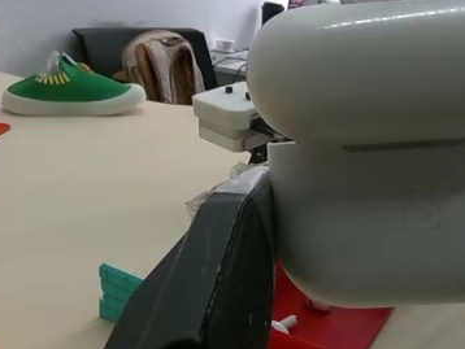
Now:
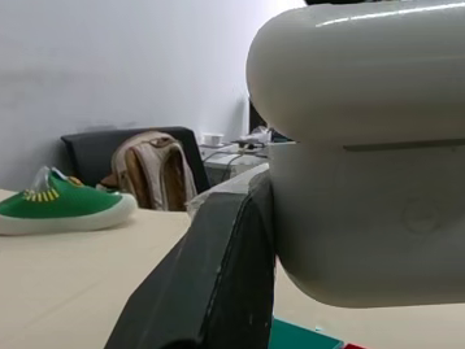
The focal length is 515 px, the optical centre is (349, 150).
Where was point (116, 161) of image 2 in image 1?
[126, 56]
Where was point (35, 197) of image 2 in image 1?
[47, 80]
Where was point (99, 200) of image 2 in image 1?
[109, 88]
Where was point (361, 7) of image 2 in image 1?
on the gripper
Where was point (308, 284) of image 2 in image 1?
on the gripper
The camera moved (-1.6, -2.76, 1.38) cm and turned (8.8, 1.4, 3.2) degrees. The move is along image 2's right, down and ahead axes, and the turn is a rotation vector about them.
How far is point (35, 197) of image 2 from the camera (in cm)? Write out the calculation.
In image 1: (47, 80)
Lens distortion: small
With the camera's turn undone = (47, 80) rotated by (-8.8, -1.4, -3.2) degrees = (31, 176)
Parallax in y = 176 − 197 = -21 px
Pixels from centre = 176 − 150 = 26 px
Depth = (focal length × move down − pixels from centre × move ahead) ÷ parallax = (515 × (-2.76) − 26 × 1.38) ÷ (-21) = (-1421.4 − 35.88) ÷ (-21) = -1457.28 ÷ (-21) = 69.4 cm
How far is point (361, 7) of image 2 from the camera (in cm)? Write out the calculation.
In image 1: it moves with the camera, so can't triangulate
Estimated depth ≈ 7.7 cm
